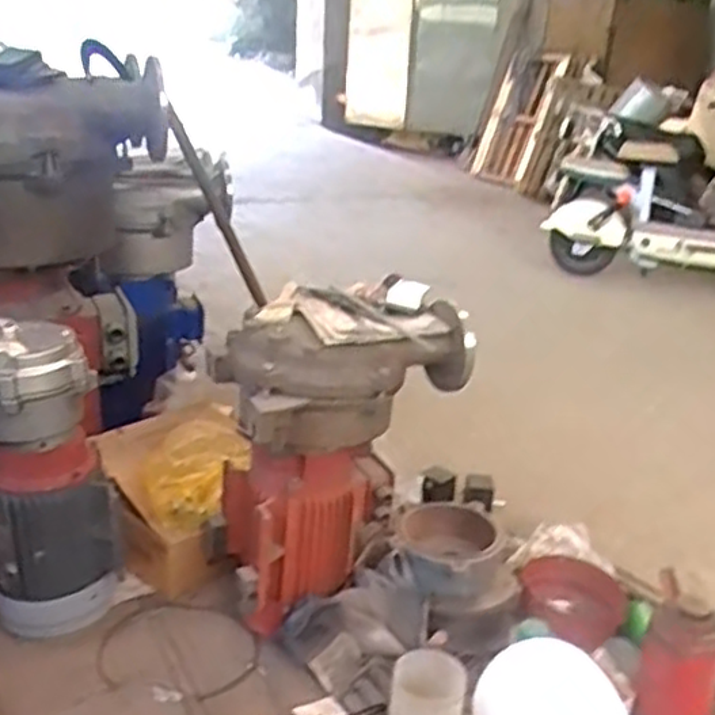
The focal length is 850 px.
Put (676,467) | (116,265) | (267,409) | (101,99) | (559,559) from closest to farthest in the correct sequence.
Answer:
(267,409), (101,99), (559,559), (116,265), (676,467)

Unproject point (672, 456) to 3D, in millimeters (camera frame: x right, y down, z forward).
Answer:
(909, 286, 2467)

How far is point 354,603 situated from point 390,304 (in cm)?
53.4

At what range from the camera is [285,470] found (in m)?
1.446

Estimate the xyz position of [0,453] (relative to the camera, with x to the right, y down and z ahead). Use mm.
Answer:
(-616, 166, 1460)

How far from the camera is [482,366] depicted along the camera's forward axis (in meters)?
2.882

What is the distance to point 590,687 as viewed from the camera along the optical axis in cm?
136.0

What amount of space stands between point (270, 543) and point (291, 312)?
1.321 ft

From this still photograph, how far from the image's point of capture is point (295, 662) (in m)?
1.467

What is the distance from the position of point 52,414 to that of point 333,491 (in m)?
0.495

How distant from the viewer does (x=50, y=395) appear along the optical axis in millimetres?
1384

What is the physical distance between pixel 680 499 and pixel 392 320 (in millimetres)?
1219

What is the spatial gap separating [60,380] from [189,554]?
460mm

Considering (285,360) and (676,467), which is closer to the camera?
(285,360)

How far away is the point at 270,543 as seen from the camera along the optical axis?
147.2 centimetres

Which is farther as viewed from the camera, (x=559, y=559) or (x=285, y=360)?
(x=559, y=559)

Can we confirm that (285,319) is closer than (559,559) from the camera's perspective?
Yes

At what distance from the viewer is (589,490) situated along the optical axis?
2.300m

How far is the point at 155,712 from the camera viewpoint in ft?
4.577

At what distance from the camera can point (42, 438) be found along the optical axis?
4.707 ft

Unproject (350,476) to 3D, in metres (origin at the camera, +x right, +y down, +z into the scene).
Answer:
(-0.012, 0.211, 1.504)

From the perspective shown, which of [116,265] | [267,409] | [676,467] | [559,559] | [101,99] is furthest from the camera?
[676,467]

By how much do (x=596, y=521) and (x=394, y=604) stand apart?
830 millimetres
